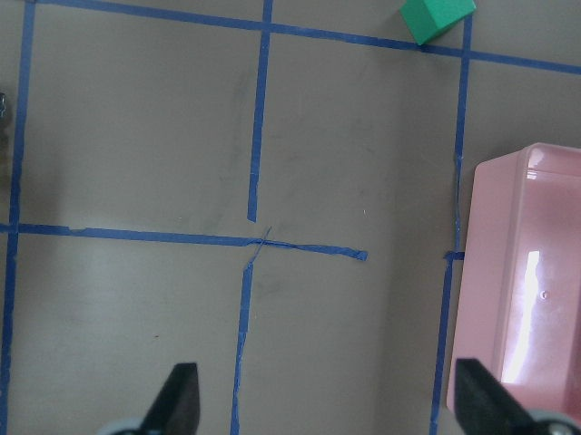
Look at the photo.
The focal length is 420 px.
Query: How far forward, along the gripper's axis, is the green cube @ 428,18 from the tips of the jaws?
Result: Along the tool axis, the green cube @ 428,18 sits beyond the tool tip by 12.3 in.
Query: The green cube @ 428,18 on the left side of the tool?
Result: no
